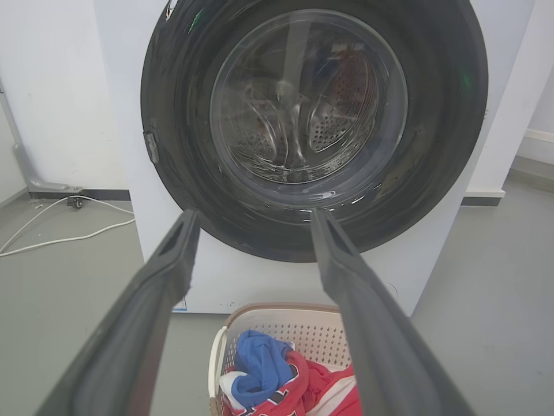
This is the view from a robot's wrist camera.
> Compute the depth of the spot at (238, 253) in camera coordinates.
Roughly 573mm
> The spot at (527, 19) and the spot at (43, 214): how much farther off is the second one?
Roughly 668mm
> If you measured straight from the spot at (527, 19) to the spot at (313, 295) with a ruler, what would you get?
Roughly 589mm
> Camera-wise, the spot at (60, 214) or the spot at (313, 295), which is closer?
The spot at (313, 295)
